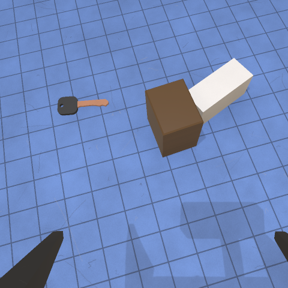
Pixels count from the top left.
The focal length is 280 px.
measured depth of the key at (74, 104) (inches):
12
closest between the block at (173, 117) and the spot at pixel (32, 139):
block at (173, 117)
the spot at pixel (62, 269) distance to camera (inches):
10
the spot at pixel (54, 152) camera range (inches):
11
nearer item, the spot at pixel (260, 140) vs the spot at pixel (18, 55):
spot at pixel (260, 140)
